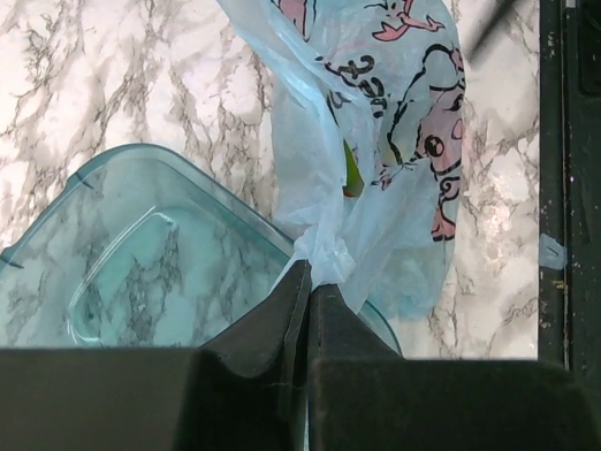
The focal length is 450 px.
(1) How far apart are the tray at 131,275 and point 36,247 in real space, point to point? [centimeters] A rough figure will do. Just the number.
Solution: 12
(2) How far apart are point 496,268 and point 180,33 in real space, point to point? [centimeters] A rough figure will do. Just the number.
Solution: 46
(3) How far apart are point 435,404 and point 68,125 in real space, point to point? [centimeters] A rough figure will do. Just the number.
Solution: 61
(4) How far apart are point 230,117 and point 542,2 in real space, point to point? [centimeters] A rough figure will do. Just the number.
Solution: 38
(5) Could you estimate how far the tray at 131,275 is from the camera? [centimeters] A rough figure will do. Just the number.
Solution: 49
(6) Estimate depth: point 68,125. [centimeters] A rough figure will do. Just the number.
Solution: 55
